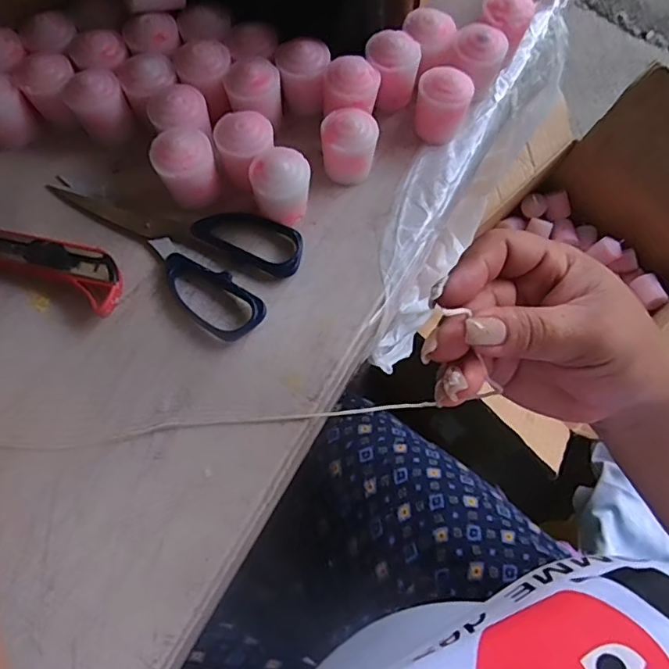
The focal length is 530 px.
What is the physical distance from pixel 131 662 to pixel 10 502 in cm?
10.9

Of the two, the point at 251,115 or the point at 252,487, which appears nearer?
the point at 252,487

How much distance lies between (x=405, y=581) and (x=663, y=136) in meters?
0.684

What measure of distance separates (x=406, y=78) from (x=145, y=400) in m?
0.282

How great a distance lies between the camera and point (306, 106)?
0.381 meters

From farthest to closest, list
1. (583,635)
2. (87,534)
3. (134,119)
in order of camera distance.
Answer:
(134,119) > (87,534) > (583,635)

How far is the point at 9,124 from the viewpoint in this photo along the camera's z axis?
36.8 centimetres

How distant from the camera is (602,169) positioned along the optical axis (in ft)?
2.549

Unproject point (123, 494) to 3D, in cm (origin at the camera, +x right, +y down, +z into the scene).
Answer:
(-12.0, 9.1, 29.9)

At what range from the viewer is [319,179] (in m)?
0.381

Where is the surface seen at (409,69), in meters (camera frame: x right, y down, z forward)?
(0.053, -0.186, 0.372)

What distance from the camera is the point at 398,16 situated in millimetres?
386

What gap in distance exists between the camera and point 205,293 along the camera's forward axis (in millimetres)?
343

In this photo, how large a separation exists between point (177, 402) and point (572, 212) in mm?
769

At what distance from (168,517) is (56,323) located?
0.471ft

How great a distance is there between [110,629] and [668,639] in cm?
25.8

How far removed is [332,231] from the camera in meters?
0.364

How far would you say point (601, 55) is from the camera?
4.829 ft

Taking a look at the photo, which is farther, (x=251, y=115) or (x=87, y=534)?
(x=251, y=115)

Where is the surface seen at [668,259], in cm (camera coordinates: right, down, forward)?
(49.1, -11.0, 77.5)

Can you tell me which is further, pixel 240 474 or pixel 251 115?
pixel 251 115

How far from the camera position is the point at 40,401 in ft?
1.040

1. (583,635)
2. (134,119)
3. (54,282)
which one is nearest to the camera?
(583,635)
